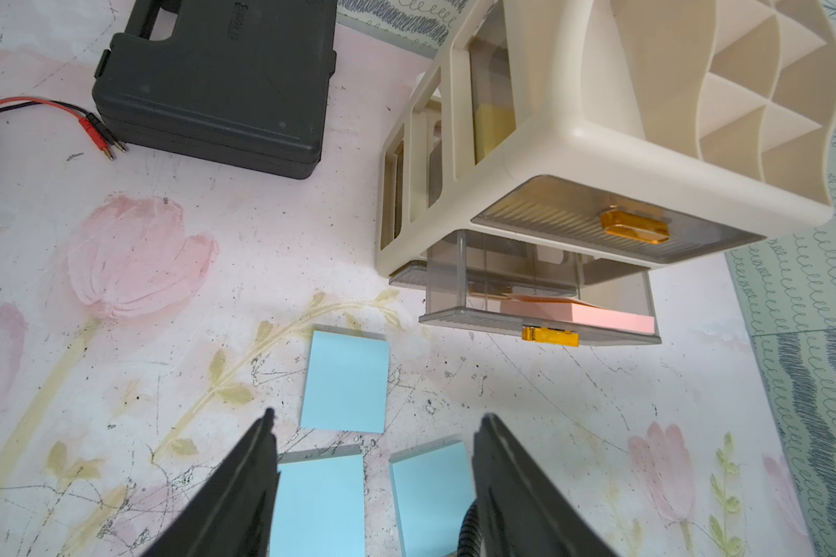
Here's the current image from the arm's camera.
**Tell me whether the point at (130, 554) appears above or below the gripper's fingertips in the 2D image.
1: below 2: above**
1

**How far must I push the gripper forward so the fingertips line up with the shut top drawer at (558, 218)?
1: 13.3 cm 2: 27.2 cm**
1

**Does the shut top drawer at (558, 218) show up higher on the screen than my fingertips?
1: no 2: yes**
2

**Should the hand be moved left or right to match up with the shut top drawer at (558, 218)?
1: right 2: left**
1

